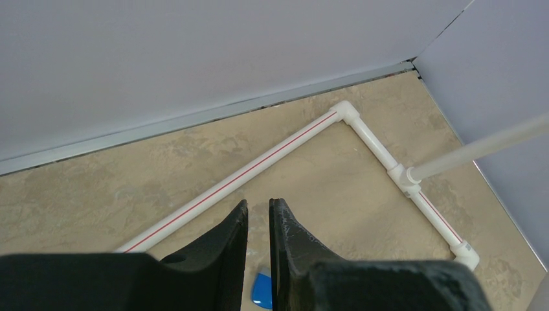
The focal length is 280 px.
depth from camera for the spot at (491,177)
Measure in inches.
26.3 inches or so.
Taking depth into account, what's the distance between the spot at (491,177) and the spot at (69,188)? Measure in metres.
Estimated: 0.869 metres.
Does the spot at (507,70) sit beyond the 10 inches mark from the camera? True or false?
true
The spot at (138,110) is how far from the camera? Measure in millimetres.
I'd say 442 millimetres.
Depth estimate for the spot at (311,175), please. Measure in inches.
Depth: 20.7 inches.
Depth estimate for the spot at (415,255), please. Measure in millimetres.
Depth: 520 millimetres.
